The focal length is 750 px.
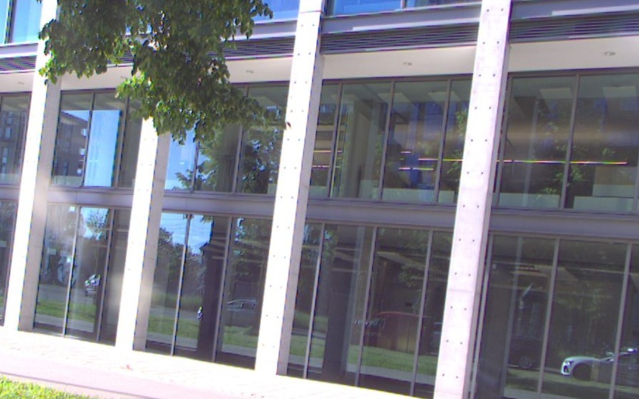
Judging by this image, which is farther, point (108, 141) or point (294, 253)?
point (108, 141)

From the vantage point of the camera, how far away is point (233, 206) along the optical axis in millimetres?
18313

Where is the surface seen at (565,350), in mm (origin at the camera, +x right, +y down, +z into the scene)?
(4711, 2853, 15000)

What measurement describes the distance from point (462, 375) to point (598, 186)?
1280 centimetres

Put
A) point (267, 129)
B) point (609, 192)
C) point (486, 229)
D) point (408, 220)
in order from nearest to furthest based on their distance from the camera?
point (267, 129) < point (486, 229) < point (408, 220) < point (609, 192)

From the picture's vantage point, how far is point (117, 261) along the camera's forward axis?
21700 millimetres

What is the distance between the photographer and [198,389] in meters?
11.9

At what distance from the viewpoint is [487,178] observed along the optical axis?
46.4 ft

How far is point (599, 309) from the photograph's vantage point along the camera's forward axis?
14.9m

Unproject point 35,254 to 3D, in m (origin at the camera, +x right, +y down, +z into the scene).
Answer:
(-7.36, 1.30, 18.65)

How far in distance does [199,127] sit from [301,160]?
8927 mm

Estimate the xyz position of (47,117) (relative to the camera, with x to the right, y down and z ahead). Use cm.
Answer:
(-704, -206, 1902)

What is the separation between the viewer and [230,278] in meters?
20.5

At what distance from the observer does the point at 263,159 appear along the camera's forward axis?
1223 inches

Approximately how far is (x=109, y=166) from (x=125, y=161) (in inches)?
31.9

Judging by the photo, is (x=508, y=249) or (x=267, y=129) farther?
(x=508, y=249)

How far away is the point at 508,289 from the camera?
17.1 meters

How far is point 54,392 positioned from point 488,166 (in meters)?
8.57

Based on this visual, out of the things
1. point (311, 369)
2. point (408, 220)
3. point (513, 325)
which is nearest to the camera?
point (513, 325)

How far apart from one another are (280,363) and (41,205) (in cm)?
798

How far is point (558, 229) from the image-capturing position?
15297mm

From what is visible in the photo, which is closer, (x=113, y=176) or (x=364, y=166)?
(x=364, y=166)

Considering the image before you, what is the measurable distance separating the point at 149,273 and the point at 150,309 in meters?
0.83
